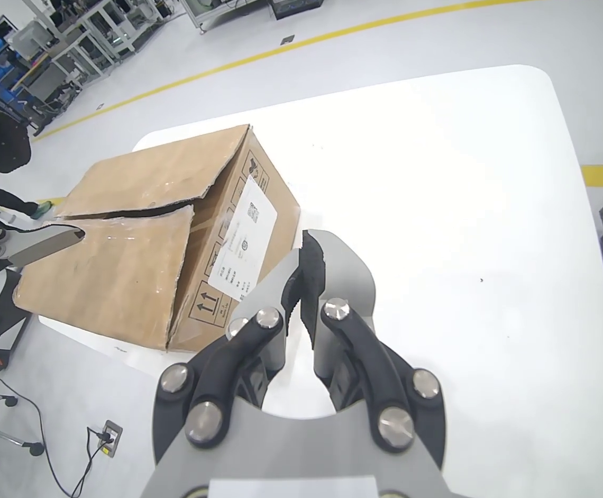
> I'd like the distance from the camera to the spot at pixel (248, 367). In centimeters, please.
The depth is 7.4 cm.
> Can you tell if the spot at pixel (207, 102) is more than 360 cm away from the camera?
no
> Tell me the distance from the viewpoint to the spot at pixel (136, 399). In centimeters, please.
About 107.6 cm from the camera.
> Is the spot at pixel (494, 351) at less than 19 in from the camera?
yes
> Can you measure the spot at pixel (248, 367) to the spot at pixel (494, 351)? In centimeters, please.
Around 27.2 cm.
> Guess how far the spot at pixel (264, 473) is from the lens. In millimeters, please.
Around 49 mm.
